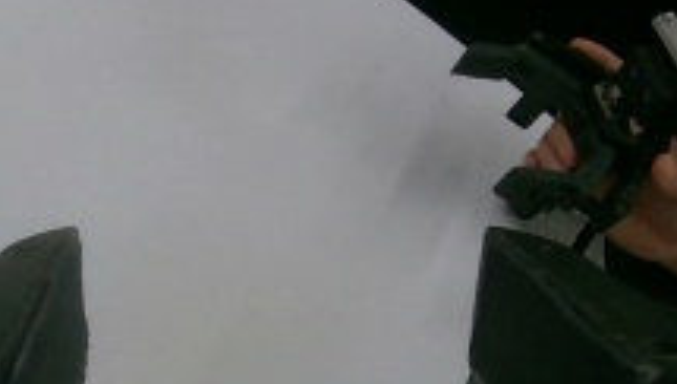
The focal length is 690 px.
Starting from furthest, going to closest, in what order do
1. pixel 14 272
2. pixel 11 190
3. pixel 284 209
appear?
pixel 284 209
pixel 11 190
pixel 14 272

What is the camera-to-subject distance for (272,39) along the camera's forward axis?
522mm

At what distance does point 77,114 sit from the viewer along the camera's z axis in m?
0.39

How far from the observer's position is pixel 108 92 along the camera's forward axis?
0.41 m

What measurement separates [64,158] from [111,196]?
0.113 ft

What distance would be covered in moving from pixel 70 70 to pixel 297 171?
160 mm

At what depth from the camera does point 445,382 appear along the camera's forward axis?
0.43m

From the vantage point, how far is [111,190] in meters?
0.38

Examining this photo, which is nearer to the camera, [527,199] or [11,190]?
[11,190]

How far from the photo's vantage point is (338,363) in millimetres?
397

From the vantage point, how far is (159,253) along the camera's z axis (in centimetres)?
37.0

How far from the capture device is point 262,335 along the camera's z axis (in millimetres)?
379

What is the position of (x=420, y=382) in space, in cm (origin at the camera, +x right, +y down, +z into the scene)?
(4.8, 11.6, 42.2)

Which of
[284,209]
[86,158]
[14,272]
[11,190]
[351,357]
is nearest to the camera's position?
[14,272]

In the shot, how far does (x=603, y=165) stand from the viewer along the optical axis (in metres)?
0.44

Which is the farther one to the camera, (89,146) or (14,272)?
(89,146)

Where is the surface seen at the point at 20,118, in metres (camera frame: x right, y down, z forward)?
(-0.180, -0.043, 0.366)

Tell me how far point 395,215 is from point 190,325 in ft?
0.60

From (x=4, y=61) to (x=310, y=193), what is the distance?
20.8cm

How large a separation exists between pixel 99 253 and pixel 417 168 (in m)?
0.26

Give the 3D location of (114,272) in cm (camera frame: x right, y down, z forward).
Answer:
(-11.9, 4.3, 34.9)

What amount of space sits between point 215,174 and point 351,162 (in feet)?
0.36

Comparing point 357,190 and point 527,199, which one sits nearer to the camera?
point 527,199
